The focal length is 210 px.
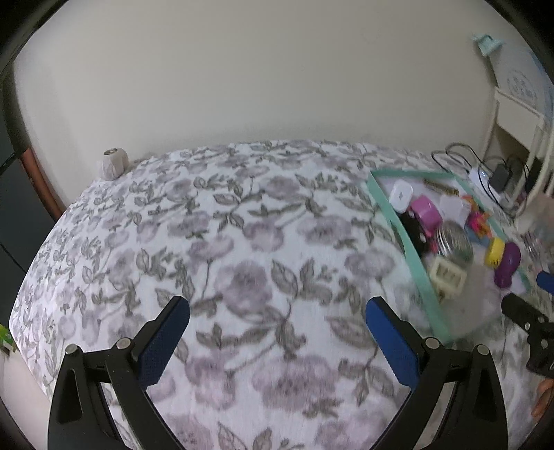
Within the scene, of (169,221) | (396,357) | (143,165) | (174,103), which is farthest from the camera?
(143,165)

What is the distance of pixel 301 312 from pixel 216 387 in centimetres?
11.9

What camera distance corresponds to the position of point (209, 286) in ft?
0.80

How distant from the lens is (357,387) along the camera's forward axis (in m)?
0.15

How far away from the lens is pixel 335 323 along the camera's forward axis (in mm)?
202

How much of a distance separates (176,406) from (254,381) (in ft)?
0.30

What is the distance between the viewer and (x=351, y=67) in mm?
360

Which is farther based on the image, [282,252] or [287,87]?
[287,87]

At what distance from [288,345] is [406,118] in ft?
1.93

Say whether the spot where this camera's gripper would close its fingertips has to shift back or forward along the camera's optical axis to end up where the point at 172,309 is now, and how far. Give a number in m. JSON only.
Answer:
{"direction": "back", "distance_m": 0.039}

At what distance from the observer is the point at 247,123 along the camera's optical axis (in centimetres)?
50.6

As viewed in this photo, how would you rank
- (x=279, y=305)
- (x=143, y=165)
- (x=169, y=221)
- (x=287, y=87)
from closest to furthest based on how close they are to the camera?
(x=279, y=305) → (x=169, y=221) → (x=287, y=87) → (x=143, y=165)

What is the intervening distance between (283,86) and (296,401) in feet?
1.93

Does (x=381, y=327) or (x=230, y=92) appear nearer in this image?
(x=381, y=327)

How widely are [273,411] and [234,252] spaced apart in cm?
19.6

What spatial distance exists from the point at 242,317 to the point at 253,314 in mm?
13

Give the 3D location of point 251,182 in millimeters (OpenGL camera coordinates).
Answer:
(-44, 100, -374)

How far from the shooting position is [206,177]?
41.5 cm

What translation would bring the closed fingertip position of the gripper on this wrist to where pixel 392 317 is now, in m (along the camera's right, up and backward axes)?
(0.054, -0.002, 0.048)

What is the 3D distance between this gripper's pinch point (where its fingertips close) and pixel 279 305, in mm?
99

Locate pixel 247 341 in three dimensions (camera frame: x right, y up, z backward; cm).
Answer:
(-2.9, -10.5, -19.8)

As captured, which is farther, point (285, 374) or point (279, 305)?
point (279, 305)

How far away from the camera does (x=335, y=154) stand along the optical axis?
0.43 meters

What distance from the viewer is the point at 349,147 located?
1.478 feet

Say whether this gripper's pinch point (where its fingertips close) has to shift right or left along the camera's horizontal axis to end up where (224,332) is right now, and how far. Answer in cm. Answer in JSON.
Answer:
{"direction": "left", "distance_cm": 5.5}

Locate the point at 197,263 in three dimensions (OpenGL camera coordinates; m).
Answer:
(-0.104, -0.034, -0.269)

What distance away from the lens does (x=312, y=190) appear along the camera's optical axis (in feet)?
1.14
